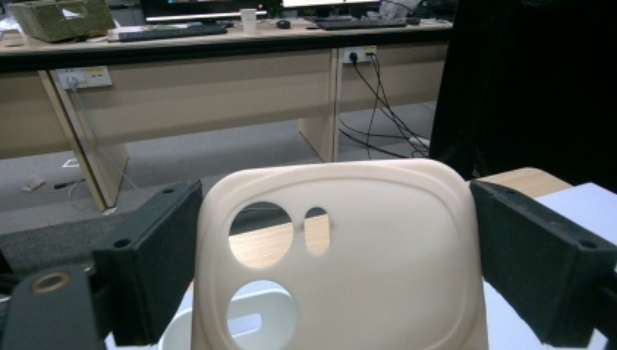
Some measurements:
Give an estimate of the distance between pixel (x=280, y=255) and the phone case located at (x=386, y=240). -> 36 cm
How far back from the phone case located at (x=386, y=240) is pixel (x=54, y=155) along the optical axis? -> 194 cm
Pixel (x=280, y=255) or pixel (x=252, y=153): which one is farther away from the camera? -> Pixel (x=252, y=153)
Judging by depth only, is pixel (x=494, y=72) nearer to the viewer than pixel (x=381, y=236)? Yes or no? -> No
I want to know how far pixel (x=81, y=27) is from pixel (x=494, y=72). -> 166 cm
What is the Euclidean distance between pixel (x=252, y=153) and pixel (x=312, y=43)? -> 99 cm
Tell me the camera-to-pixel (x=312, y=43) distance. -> 122 cm
